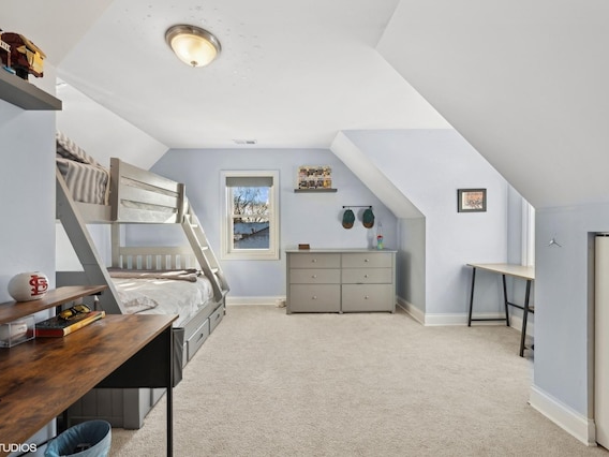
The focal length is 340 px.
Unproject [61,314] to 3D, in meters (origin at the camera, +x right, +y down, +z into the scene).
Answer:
(-1.07, 0.38, 1.47)

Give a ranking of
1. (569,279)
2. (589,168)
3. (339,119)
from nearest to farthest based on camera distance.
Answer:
(589,168)
(569,279)
(339,119)

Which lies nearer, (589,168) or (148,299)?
(589,168)

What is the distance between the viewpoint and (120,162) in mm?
2324

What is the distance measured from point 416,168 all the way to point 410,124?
525mm

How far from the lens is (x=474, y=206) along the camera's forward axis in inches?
164

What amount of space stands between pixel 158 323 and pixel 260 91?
2041 millimetres

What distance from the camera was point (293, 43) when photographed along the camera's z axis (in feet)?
6.90

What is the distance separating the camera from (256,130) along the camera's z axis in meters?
4.02

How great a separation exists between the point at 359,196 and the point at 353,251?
0.96 meters

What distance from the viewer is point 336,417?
2.12 meters

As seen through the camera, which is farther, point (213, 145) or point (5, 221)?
point (213, 145)

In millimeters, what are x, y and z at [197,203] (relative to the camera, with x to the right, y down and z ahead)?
(-1556, -367, 4956)

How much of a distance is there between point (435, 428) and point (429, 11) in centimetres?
222

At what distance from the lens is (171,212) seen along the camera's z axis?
344 centimetres

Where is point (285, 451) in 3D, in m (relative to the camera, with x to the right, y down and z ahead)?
(-0.10, 1.17, 1.81)

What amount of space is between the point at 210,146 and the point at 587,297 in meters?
4.36

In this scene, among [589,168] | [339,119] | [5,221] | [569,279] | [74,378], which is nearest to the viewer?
[74,378]

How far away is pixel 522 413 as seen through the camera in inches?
87.9

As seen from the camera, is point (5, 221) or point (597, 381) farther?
point (597, 381)

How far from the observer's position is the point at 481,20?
146 cm

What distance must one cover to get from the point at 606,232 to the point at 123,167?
115 inches

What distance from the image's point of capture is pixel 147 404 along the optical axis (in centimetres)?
214
